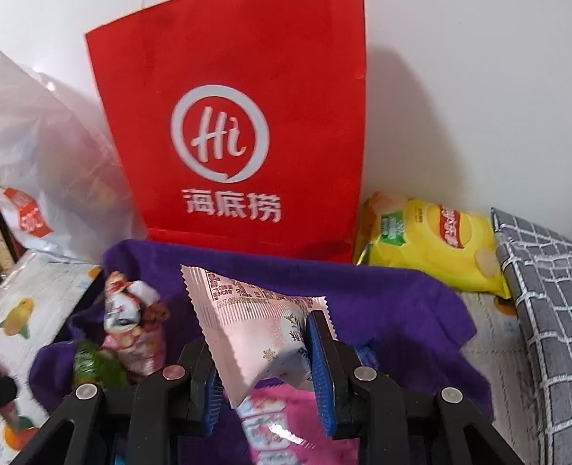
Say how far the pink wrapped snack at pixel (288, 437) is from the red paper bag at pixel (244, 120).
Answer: 20.7 cm.
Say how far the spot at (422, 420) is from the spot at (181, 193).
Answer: 25.6 cm.
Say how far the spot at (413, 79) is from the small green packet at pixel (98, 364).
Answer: 40.2 cm.
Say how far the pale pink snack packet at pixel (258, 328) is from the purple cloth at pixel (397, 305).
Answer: 18.4 cm.
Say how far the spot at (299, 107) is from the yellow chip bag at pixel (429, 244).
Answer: 18.6 cm.
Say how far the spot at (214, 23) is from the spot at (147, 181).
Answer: 16.3 cm.
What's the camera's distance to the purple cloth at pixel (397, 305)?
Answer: 23.8 cm.
